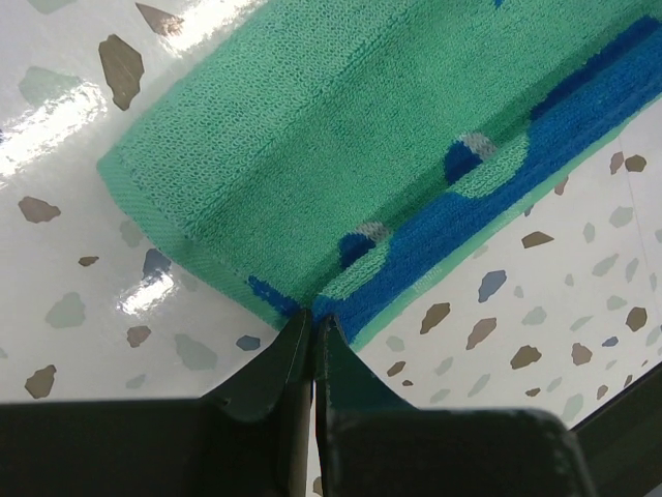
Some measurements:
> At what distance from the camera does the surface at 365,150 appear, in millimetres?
146 millimetres.
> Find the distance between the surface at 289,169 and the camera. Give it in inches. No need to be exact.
I'd say 6 inches.
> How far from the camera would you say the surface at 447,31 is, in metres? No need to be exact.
Maybe 0.14 metres.
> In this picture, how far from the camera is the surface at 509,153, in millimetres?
It's roughly 147 millimetres from the lens.
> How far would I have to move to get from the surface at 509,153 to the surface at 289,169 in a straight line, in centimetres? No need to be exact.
I'd say 8 centimetres.
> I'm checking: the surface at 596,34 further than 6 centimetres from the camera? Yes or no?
yes
